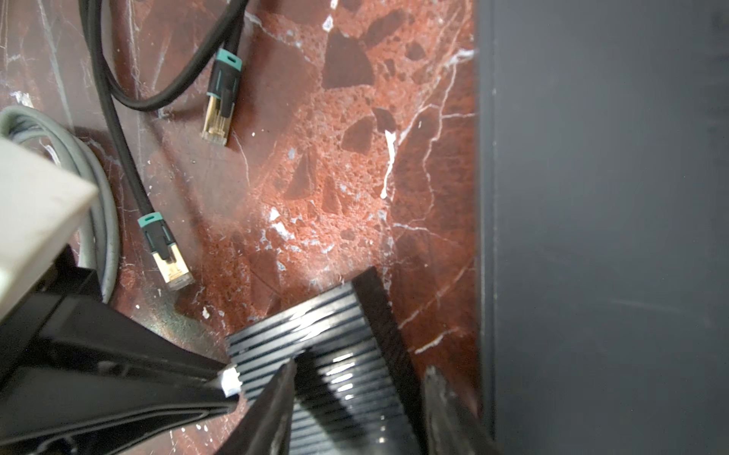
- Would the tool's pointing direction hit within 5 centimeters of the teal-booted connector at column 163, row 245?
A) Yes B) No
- B) No
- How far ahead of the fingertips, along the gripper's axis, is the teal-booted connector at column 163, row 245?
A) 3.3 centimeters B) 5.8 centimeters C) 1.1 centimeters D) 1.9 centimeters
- B) 5.8 centimeters
